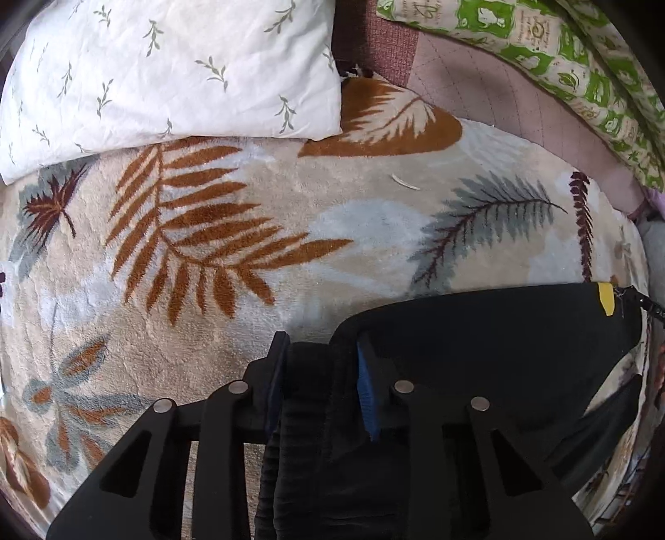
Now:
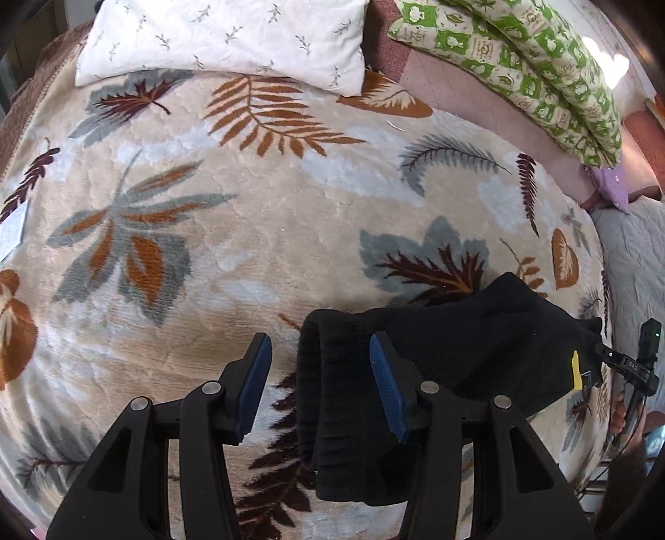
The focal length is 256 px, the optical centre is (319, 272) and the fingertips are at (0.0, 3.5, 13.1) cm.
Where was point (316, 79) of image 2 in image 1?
[252, 128]
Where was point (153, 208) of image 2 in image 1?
[84, 403]
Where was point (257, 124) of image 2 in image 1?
[167, 248]
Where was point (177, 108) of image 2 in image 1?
[82, 223]
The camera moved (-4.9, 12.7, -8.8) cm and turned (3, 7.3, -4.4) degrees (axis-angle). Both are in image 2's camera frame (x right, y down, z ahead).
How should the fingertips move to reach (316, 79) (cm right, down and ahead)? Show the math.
Match in image 1: (252, 128)
Lens distortion: large, but it mostly cancels out here
Corrected for the turn = (252, 128) rotated by (-3, -7.3, 4.4) degrees = (229, 134)
Shift in x = 229 − 316 = -87 px
Pixels from centre = 229 − 319 = -90 px
Depth = (focal length × move right − pixels from centre × move ahead) / shift = (256 × (-4.9) − (-90) × (-8.8)) / (-87) = (-1254.4 − 792) / (-87) = -2046.4 / (-87) = 23.5 cm
Right of the camera ≈ -0.4 cm
Down from the camera ≈ -22.4 cm
Offset = (right, down, depth) − fingertips = (-0.4, -22.4, 23.5) − (0.0, 3.5, 13.1) = (-0.4, -25.9, 10.4) cm
If I closed now, would that point be between the fingertips? no
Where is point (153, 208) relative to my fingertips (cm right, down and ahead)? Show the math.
Match in image 1: (84, 403)
Lens distortion: too large to triangulate
Estimated depth ≈ 16.0 cm
Right of the camera ≈ -12.6 cm
Down from the camera ≈ -4.9 cm
Offset = (right, down, depth) − fingertips = (-12.6, -4.9, 16.0) − (0.0, 3.5, 13.1) = (-12.6, -8.4, 2.9) cm
If I closed now, would that point be between the fingertips? no
